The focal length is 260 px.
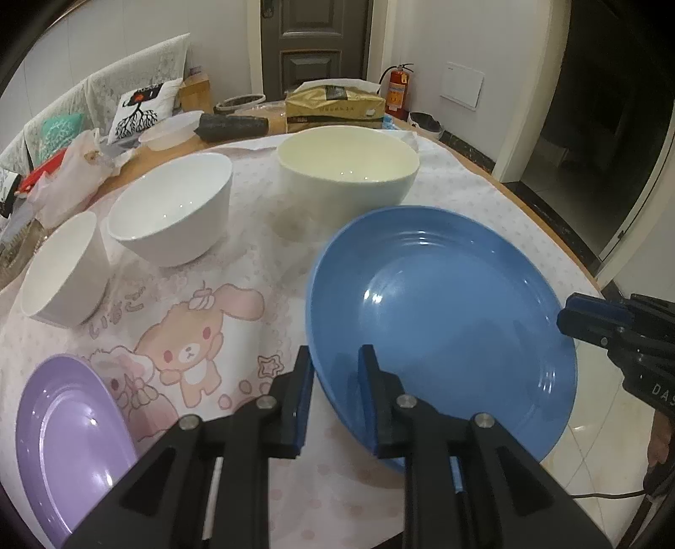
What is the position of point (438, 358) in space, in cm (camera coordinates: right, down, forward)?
(6.4, 4.6, 15.0)

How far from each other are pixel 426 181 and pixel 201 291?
0.889 ft

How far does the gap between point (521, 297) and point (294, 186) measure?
0.200 metres

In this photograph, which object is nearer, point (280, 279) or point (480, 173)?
point (280, 279)

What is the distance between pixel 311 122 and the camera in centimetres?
34.4

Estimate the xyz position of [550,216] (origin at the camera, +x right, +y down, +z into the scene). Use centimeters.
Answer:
(128.7, -41.5, 112.1)

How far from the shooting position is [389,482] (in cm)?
11.2

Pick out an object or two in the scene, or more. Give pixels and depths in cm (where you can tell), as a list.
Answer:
- cartoon-print tablecloth (190, 338): 15.8 cm
- purple plate (71, 443)
- large blue plate (443, 317): 16.5 cm
- bigger cream bowl (349, 168): 24.2 cm
- gold box (333, 101): 32.1 cm
- black roll (232, 123): 33.6 cm

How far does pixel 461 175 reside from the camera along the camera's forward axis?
306 millimetres

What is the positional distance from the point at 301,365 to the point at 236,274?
4.17 inches

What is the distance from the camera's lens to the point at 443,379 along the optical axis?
0.141 metres

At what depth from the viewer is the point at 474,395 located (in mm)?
134

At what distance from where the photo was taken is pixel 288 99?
0.314m

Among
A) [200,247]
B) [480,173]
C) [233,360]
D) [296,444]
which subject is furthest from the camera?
[480,173]

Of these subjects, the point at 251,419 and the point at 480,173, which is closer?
the point at 251,419

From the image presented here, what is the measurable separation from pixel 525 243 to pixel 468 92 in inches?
62.19

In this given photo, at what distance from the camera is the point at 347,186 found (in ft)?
0.530

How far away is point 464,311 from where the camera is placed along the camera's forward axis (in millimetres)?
168
